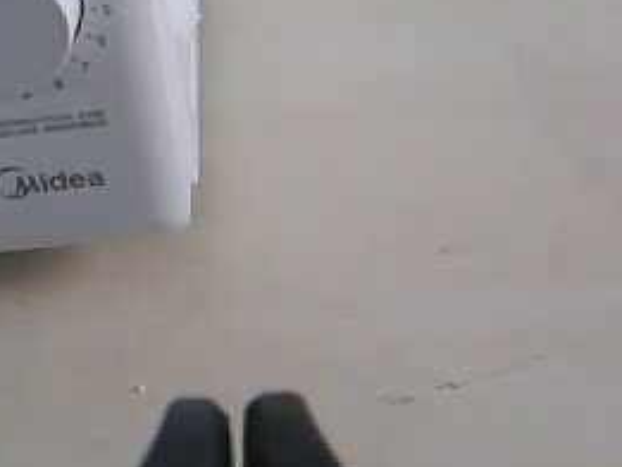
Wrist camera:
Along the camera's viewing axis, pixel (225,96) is 0.494 metres out.
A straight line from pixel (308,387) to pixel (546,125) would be 0.161 metres long.
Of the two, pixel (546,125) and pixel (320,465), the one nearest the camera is pixel (320,465).
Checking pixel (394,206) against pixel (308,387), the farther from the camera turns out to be pixel (394,206).
